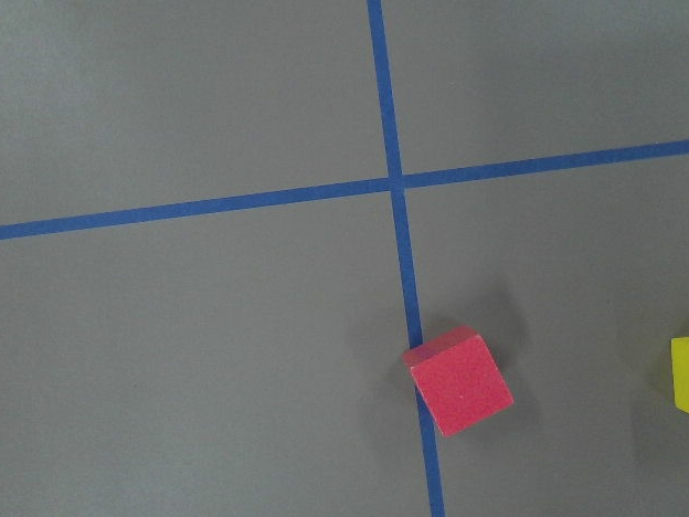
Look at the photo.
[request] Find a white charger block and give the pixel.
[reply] I can't see the white charger block here.
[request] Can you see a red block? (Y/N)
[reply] Y
